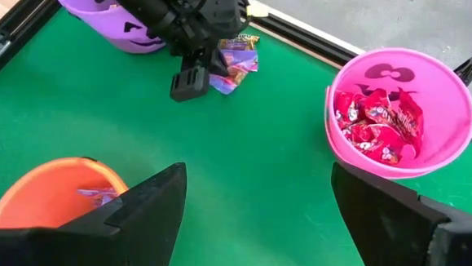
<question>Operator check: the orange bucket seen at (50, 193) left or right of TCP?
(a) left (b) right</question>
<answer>a</answer>
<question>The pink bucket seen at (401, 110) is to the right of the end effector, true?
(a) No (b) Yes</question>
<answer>b</answer>
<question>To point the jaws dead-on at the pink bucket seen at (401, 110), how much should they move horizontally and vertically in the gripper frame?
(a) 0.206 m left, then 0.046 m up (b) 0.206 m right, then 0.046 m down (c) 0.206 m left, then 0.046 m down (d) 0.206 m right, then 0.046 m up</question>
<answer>b</answer>
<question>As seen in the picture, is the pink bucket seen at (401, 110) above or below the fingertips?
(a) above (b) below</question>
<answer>a</answer>
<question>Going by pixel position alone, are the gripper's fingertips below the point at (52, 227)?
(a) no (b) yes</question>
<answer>a</answer>
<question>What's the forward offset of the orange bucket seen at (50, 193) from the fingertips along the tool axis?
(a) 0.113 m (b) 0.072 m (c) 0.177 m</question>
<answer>c</answer>
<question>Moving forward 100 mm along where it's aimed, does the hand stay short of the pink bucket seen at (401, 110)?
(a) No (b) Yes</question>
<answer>b</answer>
